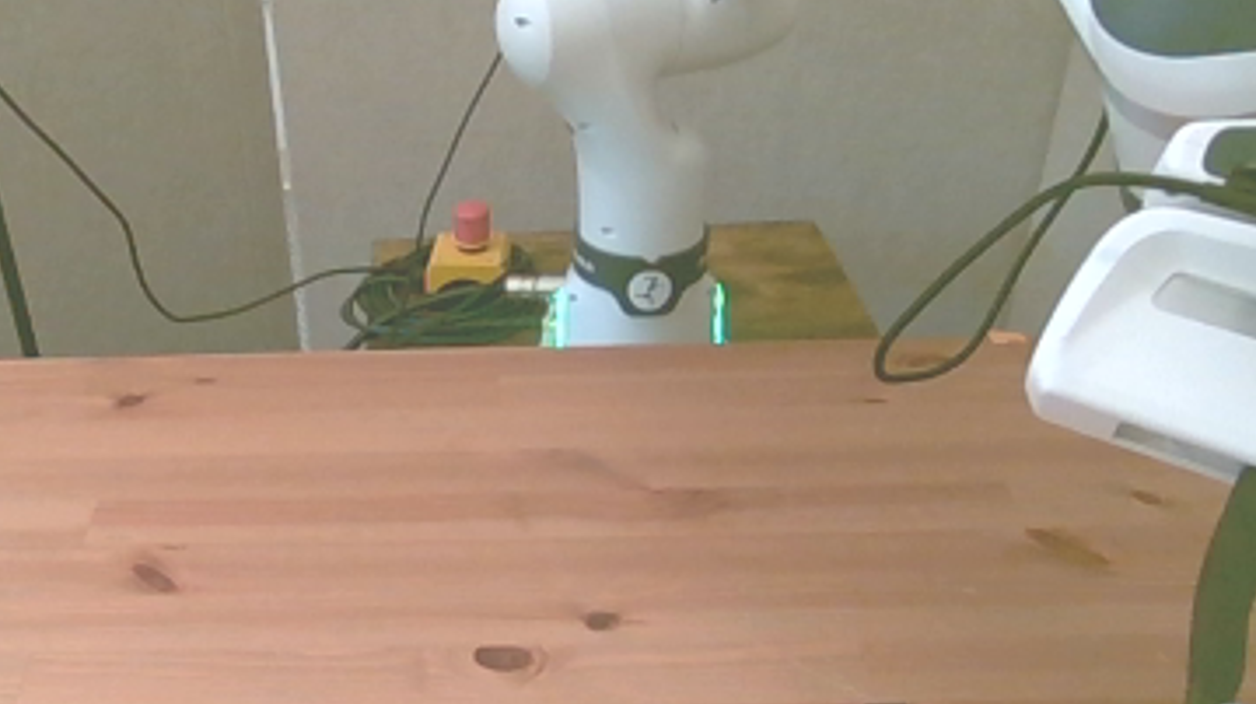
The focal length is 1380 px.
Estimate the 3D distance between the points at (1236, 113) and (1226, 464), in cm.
12.9
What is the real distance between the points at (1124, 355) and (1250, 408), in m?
0.040
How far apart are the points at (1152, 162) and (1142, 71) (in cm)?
6.1
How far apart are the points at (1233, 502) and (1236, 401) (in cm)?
3.3
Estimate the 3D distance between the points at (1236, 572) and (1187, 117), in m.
0.175
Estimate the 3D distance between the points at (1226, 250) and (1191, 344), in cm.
3.3
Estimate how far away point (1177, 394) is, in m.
0.449
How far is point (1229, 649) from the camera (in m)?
0.430
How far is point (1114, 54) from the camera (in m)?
0.503
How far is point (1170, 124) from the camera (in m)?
0.512
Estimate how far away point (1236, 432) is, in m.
0.440
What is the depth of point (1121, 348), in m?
0.459
